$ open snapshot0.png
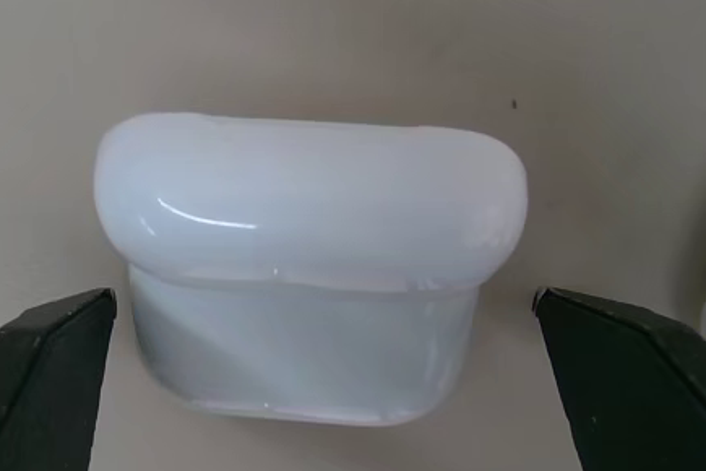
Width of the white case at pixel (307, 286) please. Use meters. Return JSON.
{"result_m": 0.044}

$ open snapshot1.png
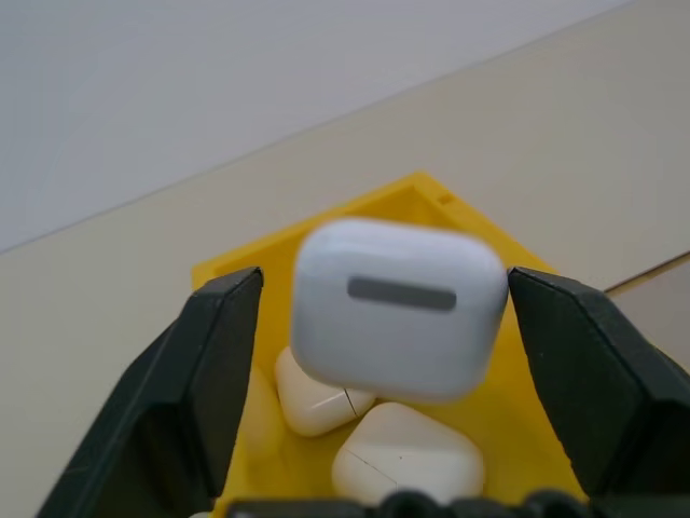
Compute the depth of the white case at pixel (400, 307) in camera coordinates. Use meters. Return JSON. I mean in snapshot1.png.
{"result_m": 0.092}

